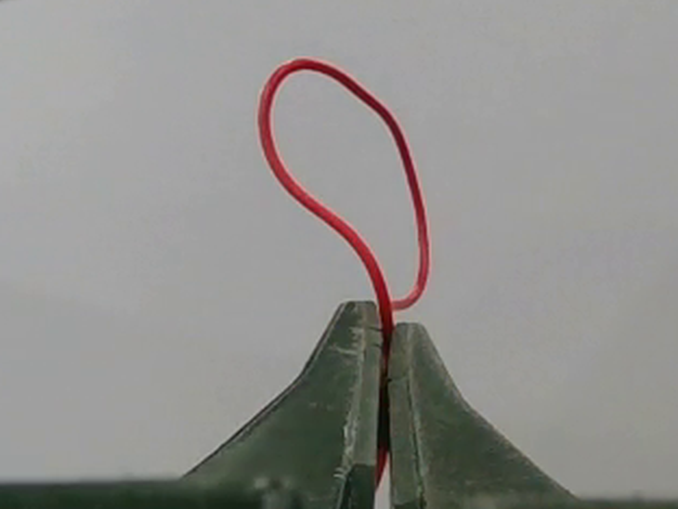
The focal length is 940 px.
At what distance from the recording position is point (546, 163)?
65.2 centimetres

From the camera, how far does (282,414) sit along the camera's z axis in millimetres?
102

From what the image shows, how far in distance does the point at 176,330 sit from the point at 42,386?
0.313 ft

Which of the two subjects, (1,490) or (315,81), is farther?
(315,81)

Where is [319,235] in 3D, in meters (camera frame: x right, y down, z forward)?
(-0.013, -0.014, 0.643)

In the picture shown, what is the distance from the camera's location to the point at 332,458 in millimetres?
89

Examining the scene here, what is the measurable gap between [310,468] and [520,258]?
0.586 metres

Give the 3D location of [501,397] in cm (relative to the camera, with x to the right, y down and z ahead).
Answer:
(11.6, 10.1, 66.5)

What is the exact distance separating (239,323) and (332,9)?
22.2 cm

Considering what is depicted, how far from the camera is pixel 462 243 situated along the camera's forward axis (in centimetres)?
65.3

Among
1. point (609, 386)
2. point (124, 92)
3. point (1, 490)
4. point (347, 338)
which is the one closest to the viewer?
point (1, 490)

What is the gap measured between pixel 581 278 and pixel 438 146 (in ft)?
0.459

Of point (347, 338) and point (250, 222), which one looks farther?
point (250, 222)

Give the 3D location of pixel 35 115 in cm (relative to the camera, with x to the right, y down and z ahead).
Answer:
(-19.8, -9.1, 62.2)

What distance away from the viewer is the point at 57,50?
620 mm

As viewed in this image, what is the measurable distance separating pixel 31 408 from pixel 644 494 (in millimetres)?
436

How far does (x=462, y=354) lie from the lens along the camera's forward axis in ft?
2.165

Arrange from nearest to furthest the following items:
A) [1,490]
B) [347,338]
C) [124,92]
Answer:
1. [1,490]
2. [347,338]
3. [124,92]

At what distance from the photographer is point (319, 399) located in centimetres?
10.6

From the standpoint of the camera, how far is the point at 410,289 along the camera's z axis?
25.68 inches

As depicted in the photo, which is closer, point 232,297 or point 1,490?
point 1,490

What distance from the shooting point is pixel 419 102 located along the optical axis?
642 millimetres

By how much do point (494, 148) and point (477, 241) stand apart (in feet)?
0.217
